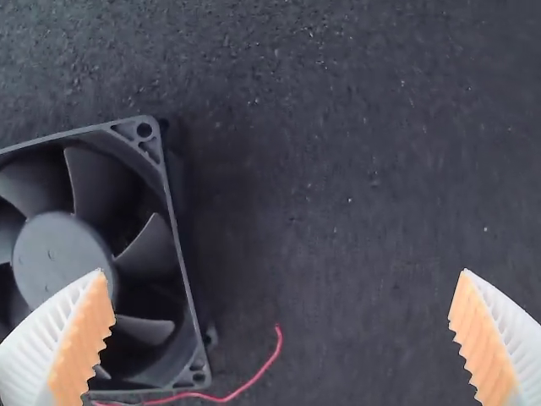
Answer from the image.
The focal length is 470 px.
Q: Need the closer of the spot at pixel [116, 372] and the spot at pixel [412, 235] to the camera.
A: the spot at pixel [116, 372]
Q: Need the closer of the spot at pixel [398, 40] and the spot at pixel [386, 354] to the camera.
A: the spot at pixel [398, 40]
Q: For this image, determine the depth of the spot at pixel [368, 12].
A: 15.7 centimeters
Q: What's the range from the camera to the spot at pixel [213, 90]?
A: 16.1 centimeters
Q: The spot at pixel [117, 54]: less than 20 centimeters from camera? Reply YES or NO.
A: YES
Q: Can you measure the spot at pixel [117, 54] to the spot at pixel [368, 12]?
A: 9.5 centimeters
